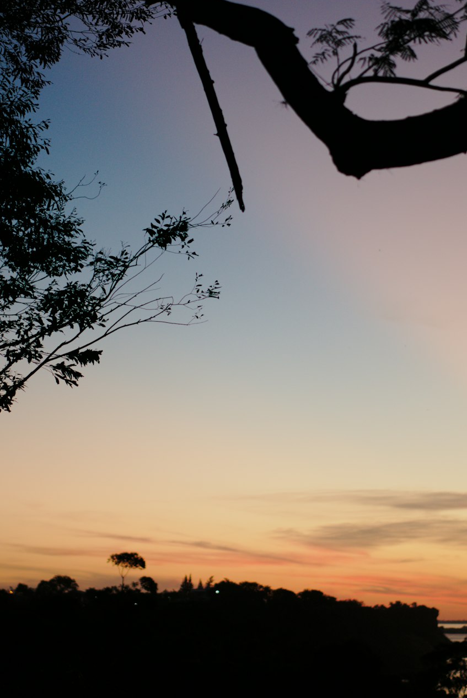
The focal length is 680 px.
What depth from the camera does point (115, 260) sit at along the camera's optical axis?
12783 millimetres

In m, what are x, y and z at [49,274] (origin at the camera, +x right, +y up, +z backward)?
(-3.52, 1.42, -13.05)

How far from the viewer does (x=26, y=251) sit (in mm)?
12837

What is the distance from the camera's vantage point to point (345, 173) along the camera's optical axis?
9.88 ft

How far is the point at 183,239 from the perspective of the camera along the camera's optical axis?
12476mm

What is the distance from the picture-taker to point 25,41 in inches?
489

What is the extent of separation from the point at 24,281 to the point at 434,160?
36.5 ft

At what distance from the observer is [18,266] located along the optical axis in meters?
12.8

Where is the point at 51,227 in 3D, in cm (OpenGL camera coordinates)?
(-350, 232, -1311)

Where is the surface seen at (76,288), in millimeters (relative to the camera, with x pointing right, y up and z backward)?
(-2960, 1140, -12837)

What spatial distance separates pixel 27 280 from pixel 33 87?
139 inches

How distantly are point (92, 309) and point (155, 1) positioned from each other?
8943 mm

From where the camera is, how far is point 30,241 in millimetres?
12850

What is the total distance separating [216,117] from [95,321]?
30.5 feet

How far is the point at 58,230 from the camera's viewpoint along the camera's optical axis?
13158 mm

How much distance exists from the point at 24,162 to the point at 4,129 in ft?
2.12

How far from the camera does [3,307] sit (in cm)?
1293
